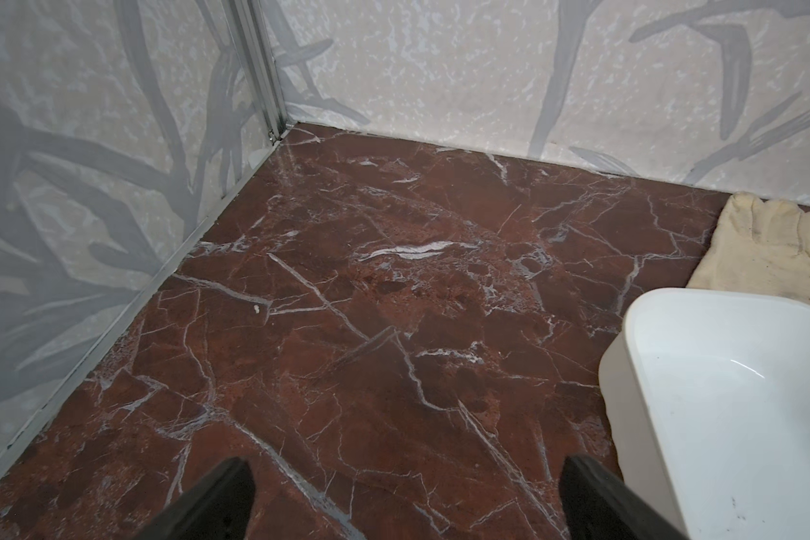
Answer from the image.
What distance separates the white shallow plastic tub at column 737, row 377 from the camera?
Roughly 25.7 cm
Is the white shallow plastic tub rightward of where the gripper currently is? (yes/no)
Yes
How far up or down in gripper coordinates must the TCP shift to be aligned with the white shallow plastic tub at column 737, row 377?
8.8 cm down
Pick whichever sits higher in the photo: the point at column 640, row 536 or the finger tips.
The finger tips
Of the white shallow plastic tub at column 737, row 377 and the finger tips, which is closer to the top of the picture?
The white shallow plastic tub at column 737, row 377
